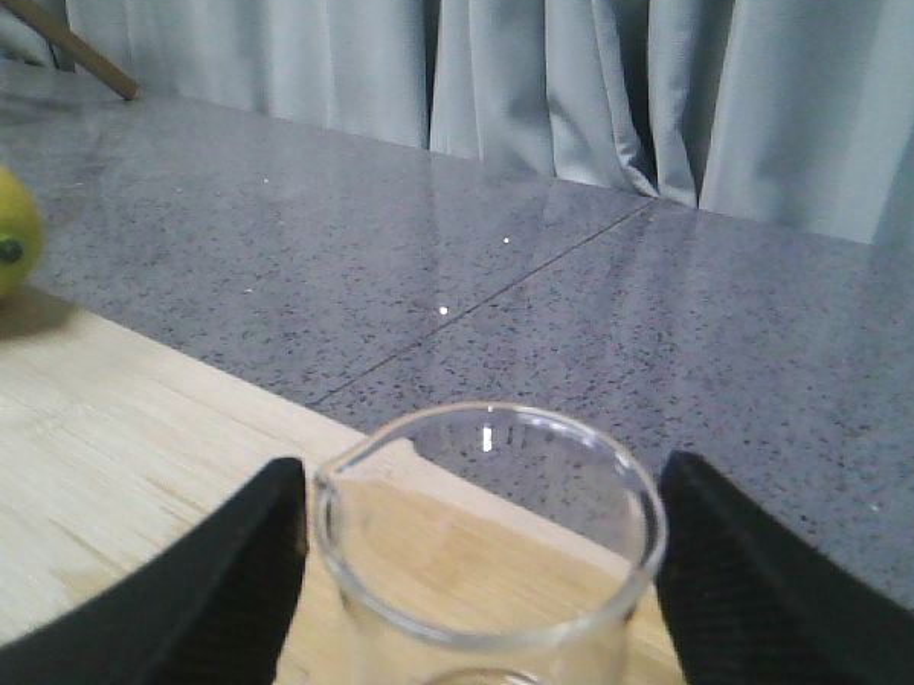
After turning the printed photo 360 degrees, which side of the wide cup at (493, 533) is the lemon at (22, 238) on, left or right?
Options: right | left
left

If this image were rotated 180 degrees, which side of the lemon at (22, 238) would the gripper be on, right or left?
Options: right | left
left

